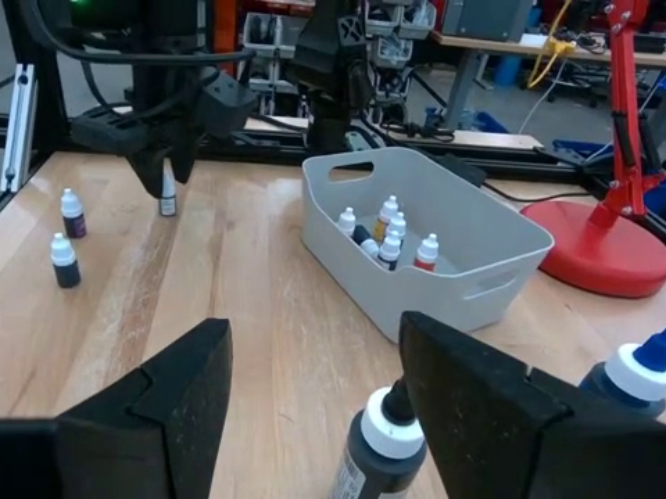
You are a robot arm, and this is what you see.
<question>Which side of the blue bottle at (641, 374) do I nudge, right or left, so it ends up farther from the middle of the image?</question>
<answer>left</answer>
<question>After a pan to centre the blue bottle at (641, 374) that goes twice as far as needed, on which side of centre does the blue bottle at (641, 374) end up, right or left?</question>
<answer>left</answer>
